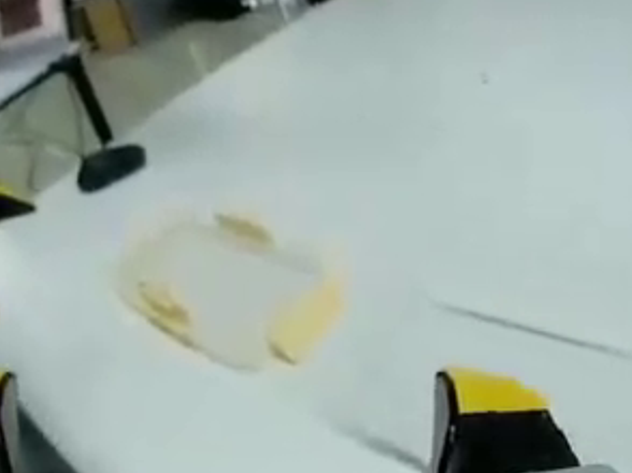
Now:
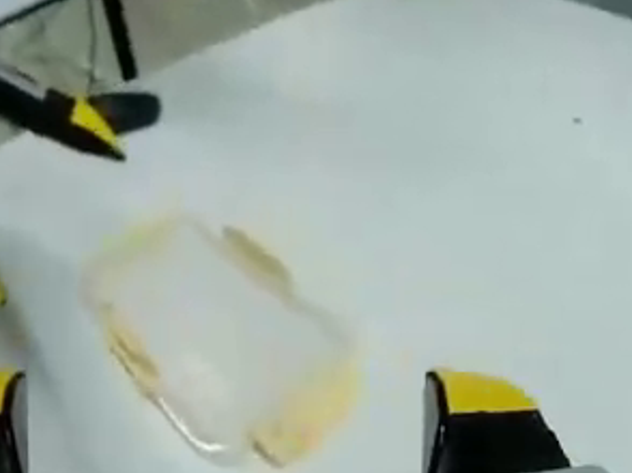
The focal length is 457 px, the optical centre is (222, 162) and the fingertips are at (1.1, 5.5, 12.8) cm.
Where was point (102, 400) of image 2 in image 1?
[144, 355]
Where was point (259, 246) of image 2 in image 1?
[245, 221]
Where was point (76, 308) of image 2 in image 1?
[113, 299]
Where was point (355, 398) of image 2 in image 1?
[339, 307]
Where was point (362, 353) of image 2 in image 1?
[339, 276]
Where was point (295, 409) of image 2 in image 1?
[292, 325]
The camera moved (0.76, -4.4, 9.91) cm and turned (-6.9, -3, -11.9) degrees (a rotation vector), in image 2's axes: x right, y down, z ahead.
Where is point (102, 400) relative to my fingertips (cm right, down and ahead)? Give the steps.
Match in image 1: (144, 355)
Lens distortion: too large to triangulate
Estimated depth ≈ 22.7 cm
Right of the camera ≈ -6.8 cm
Down from the camera ≈ 13.5 cm
From the fingertips = (right, down, depth) - fingertips = (-6.8, 13.5, 22.7) - (1.1, 5.5, 12.8) = (-7.9, 8.0, 9.9) cm
Would the fingertips close on that exact spot? no
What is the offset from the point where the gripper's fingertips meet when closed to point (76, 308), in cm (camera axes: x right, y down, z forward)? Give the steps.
Match in image 1: (113, 299)
Lens distortion: large, but it has little effect on this depth
Corrected for the turn = (113, 299) rotated by (6.9, 3, 11.9) degrees = (121, 218)
Shift in y = 218 - 308 = -90 px
Pixels from centre = 218 - 162 = 56 px
Depth = (focal length * move down - pixels from centre * move ahead) / shift = (457 * (-4.4) - 56 * 9.91) / (-90) = (-2010.8 - 554.96) / (-90) = -2565.76 / (-90) = 28.5 cm
Right of the camera ≈ -9.8 cm
Down from the camera ≈ 9.8 cm
From the fingertips = (right, down, depth) - fingertips = (-9.8, 9.8, 28.5) - (1.1, 5.5, 12.8) = (-10.9, 4.3, 15.7) cm
Would the fingertips close on that exact spot? no
